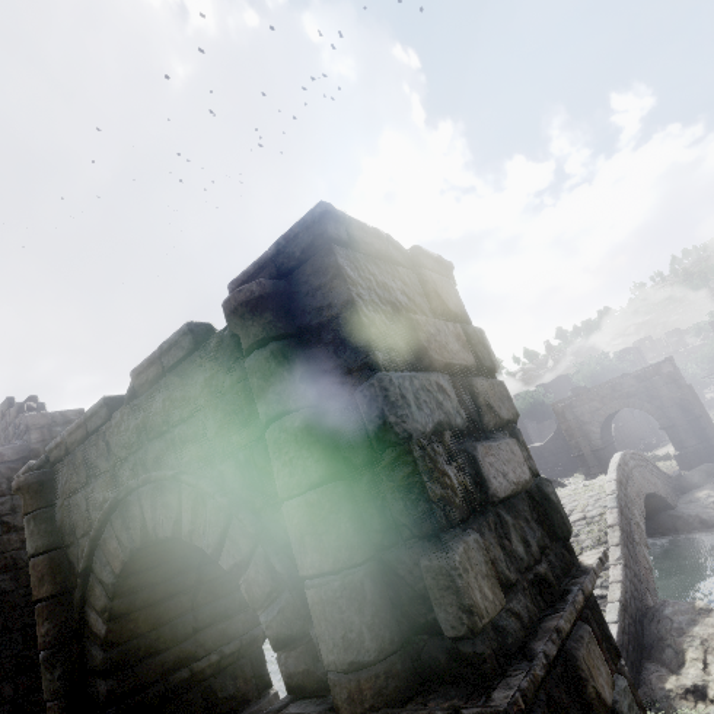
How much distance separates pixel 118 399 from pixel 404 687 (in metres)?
4.98

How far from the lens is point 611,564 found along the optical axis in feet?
40.0

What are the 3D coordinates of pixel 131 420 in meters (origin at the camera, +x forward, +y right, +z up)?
(5.81, -2.81, -0.79)

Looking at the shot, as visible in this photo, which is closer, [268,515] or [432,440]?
[432,440]

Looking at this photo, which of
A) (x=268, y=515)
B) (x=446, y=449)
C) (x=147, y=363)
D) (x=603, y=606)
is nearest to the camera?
(x=446, y=449)

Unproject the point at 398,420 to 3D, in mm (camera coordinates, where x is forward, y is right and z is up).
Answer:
(3395, 302, -465)

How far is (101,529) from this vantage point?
611 centimetres

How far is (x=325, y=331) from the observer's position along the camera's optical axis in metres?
3.95

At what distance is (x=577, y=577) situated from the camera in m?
4.41

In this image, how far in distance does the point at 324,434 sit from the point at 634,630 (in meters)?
11.2

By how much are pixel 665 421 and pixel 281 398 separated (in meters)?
31.1

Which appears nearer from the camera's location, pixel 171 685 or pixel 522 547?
pixel 522 547

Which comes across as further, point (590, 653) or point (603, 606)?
point (603, 606)

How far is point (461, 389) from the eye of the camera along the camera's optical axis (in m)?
4.44

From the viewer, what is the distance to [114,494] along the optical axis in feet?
19.0

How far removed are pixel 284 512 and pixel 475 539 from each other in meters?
1.52

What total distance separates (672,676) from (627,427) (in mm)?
46995

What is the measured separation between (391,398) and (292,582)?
187cm

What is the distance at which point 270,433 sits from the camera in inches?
153

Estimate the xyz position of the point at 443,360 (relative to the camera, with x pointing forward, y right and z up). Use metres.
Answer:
(4.41, 0.82, -0.04)

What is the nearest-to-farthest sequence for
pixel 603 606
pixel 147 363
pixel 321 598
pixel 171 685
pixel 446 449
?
pixel 321 598 → pixel 446 449 → pixel 147 363 → pixel 171 685 → pixel 603 606

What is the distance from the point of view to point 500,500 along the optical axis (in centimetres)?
409

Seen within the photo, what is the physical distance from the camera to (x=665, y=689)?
350 inches
